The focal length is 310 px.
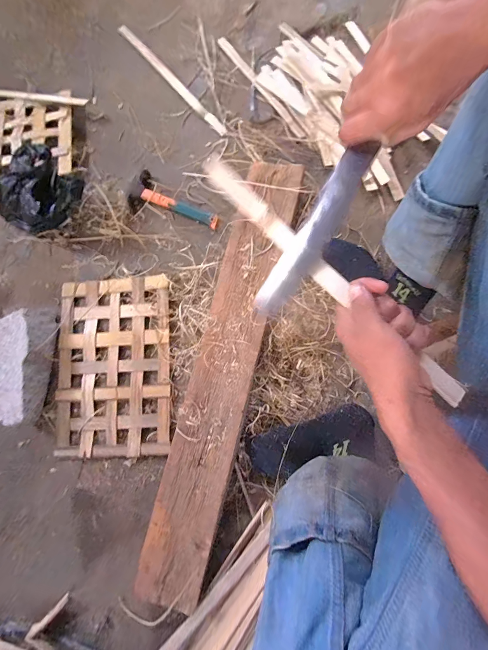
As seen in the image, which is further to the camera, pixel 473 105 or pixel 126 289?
pixel 126 289

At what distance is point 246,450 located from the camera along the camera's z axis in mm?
575

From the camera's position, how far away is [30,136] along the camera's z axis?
2.299 feet

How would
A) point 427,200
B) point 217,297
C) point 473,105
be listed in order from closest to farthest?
point 473,105, point 427,200, point 217,297

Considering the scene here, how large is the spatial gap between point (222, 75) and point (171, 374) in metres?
0.711

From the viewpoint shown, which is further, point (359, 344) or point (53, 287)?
point (53, 287)

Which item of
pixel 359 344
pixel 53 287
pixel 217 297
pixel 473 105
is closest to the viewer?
pixel 359 344

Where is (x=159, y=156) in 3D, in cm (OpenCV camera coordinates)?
(-19.2, -38.4, 69.8)

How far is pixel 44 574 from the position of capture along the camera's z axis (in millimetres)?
560

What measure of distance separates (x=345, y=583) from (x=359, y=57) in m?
1.009

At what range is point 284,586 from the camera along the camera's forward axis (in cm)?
34.4

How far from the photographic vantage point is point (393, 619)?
25.7cm

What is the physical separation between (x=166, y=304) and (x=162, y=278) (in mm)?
56

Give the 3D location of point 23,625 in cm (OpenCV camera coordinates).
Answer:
(-38.4, 52.2, 53.4)

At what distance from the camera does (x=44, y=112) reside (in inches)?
28.16

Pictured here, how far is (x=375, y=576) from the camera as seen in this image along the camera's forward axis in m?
0.300

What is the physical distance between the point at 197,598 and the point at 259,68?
3.570 feet

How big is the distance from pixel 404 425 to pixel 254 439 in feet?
1.213

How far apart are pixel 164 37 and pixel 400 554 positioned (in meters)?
1.116

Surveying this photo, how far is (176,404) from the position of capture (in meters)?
0.594

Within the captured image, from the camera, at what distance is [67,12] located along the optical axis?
808mm

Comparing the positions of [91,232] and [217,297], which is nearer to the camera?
[217,297]

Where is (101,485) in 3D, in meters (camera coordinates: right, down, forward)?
(-0.269, 0.303, 0.581)
